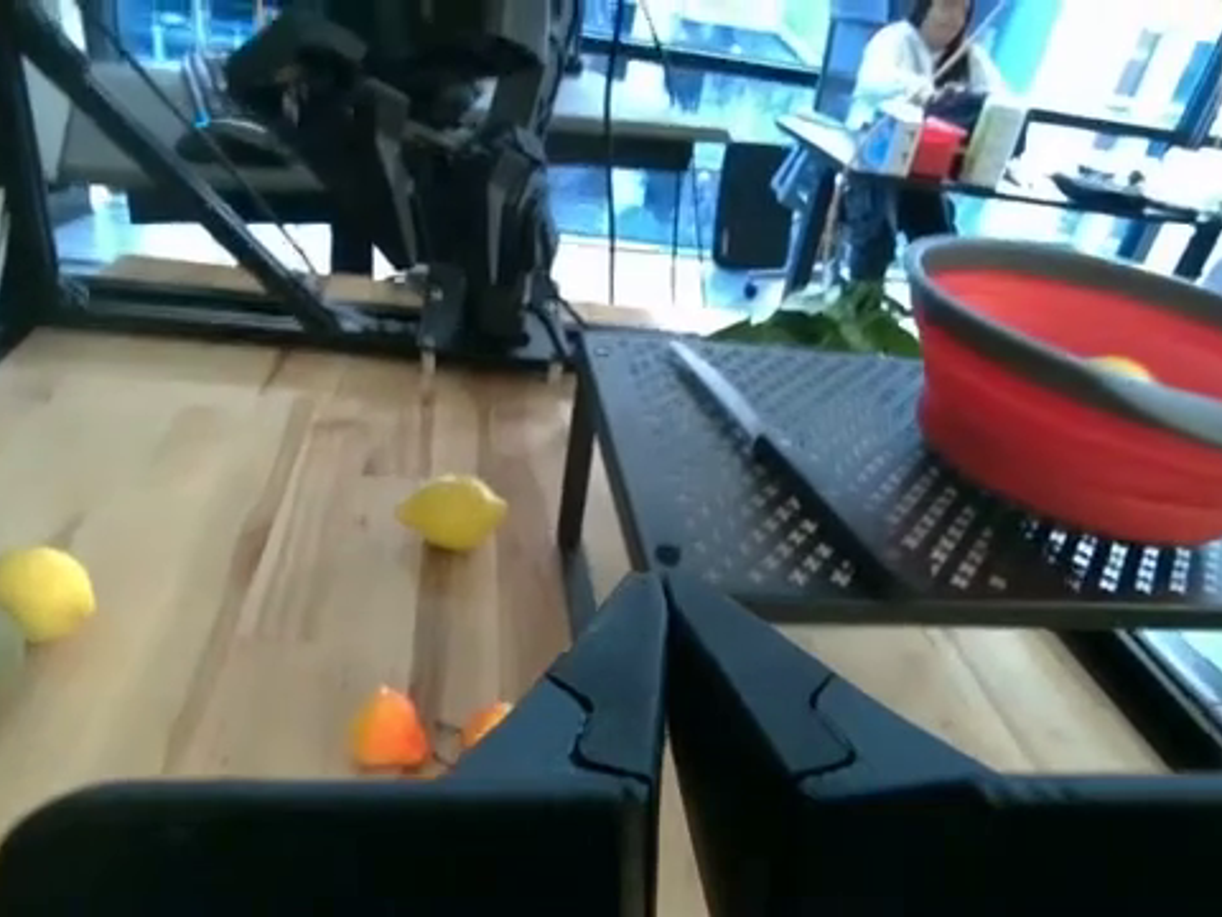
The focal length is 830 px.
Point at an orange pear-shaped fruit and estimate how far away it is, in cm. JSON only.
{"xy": [388, 729], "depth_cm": 34.9}
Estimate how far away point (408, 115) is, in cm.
40.8
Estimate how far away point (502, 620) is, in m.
0.447
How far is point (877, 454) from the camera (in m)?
0.376
